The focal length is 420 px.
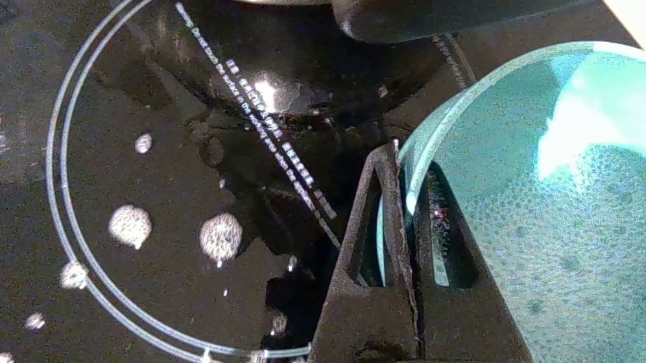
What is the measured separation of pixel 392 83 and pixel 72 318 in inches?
6.81

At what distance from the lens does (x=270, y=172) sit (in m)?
0.20

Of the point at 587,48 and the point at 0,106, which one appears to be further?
the point at 0,106

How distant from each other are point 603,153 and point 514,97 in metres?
0.05

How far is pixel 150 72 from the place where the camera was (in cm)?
19.8

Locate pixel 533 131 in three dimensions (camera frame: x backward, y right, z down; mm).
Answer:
(-166, 86, -21)

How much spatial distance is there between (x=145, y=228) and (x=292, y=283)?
6.6 cm

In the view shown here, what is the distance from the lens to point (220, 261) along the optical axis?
185 millimetres

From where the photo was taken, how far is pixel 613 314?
0.16 metres

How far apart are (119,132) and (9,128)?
0.04 meters

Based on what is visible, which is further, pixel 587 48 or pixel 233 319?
pixel 233 319

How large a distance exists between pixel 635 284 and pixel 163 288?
0.632ft

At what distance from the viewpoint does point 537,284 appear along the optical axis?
16.7cm

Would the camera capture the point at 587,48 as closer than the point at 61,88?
Yes

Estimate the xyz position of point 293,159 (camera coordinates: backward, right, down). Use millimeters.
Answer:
(-197, -13, -10)

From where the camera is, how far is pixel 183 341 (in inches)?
7.05

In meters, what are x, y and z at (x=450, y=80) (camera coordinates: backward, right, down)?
(-0.209, 0.065, -0.051)

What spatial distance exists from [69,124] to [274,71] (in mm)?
92

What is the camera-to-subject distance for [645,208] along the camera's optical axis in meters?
0.16

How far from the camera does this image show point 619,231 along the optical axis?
165 millimetres

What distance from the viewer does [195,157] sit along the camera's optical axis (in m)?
0.19
